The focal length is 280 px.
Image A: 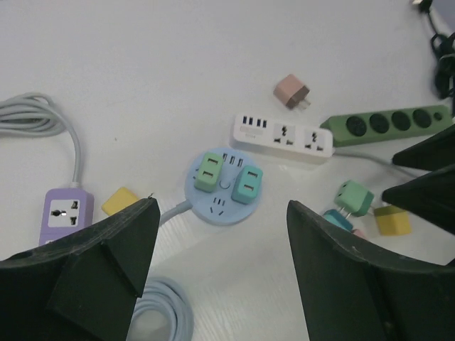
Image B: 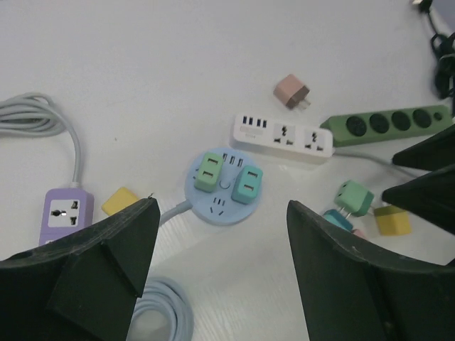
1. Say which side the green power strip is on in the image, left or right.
Right.
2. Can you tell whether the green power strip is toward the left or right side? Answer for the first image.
Right.
